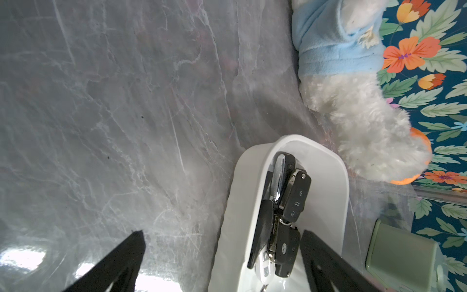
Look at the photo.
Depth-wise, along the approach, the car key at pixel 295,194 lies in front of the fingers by 0.10 m.
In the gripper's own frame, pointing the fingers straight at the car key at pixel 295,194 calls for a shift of 0.09 m to the right and 0.06 m down.
